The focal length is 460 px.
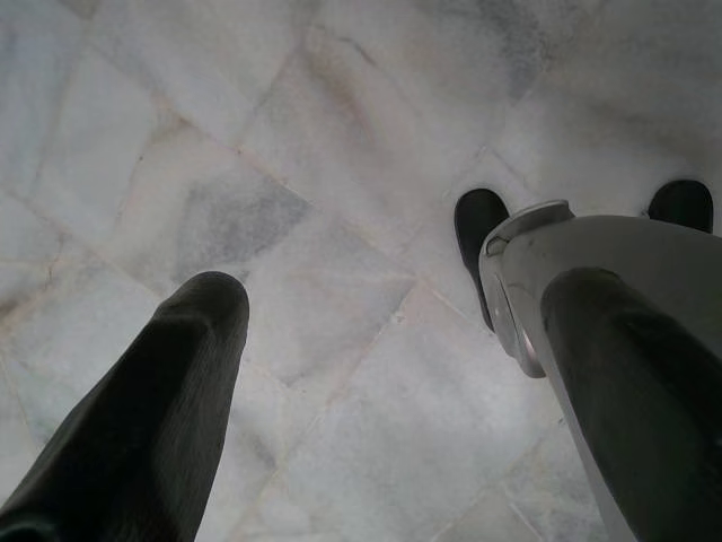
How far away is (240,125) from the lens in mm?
599

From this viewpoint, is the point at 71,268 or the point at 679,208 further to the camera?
the point at 71,268

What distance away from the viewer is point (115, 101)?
0.629 metres

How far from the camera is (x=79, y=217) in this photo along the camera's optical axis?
65.7 centimetres

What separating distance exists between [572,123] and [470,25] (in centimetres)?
16.7

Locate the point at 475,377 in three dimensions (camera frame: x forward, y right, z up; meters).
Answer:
(0.607, 0.146, -0.138)

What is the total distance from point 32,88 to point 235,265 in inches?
15.30

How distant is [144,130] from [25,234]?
250 millimetres

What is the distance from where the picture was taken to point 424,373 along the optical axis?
616mm

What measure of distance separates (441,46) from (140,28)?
1.317 ft

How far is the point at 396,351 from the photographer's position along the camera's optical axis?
24.28 inches

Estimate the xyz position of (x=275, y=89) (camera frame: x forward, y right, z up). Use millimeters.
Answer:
(587, -113, 233)

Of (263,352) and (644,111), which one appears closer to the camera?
(644,111)

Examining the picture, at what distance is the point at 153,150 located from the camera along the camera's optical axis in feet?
2.043

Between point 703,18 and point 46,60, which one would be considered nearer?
point 703,18

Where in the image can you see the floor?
[339, 134]

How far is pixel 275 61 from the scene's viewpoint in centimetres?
58.6

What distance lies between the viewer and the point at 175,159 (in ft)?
2.033
